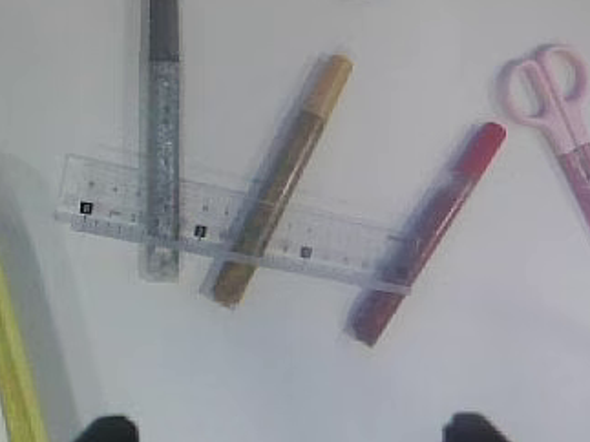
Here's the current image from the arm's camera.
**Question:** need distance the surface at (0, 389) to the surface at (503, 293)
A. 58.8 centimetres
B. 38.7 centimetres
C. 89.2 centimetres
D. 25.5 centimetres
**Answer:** D. 25.5 centimetres

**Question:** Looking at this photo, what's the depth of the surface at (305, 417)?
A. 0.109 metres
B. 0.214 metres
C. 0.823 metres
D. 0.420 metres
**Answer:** D. 0.420 metres

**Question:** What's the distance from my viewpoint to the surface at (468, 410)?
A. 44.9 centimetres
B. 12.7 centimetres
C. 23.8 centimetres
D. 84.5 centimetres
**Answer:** A. 44.9 centimetres

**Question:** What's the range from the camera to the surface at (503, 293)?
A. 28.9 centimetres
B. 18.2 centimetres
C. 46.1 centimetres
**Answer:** C. 46.1 centimetres

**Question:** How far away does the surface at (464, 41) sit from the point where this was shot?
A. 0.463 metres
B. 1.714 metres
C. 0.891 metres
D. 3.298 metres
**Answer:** A. 0.463 metres

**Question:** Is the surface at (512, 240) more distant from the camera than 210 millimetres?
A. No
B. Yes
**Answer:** B. Yes

